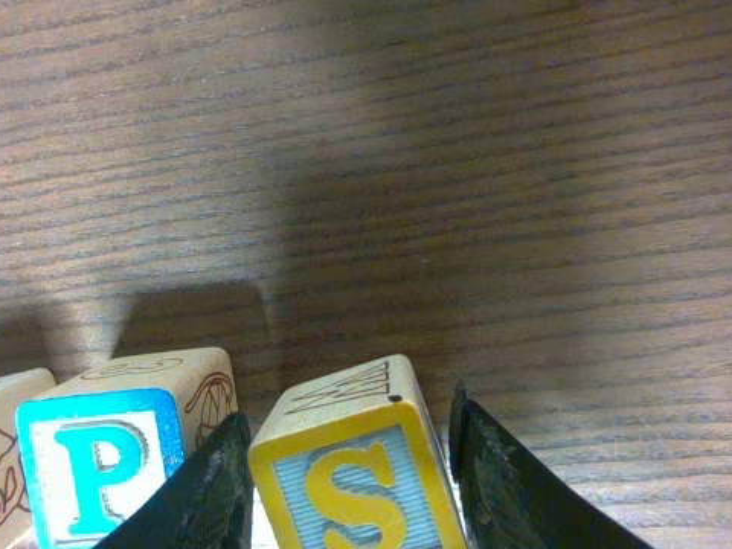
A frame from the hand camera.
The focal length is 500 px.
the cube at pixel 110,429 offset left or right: Left 39 millimetres.
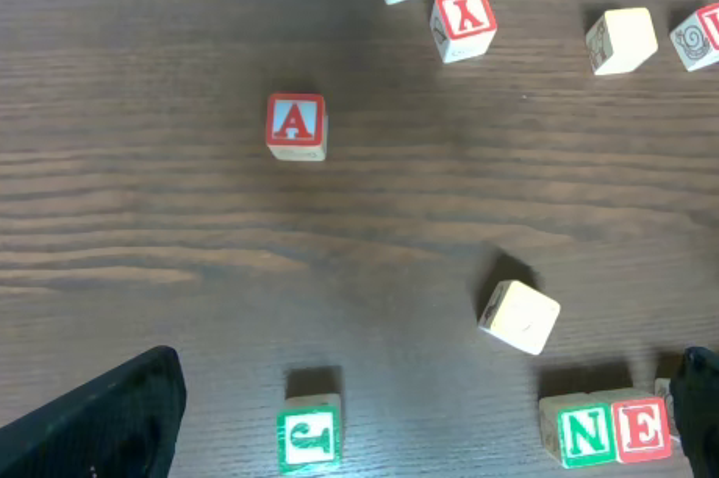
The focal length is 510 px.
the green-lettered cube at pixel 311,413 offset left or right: Left 55 millimetres.
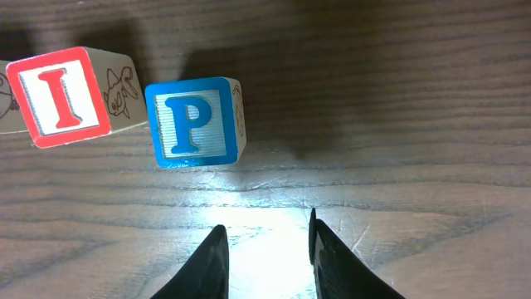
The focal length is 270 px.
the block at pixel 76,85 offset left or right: Left 63 millimetres.
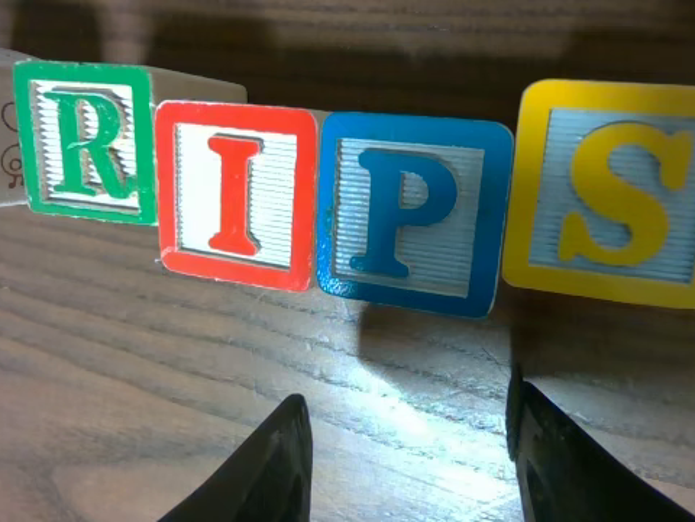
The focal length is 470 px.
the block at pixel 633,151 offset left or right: Right 32 millimetres.
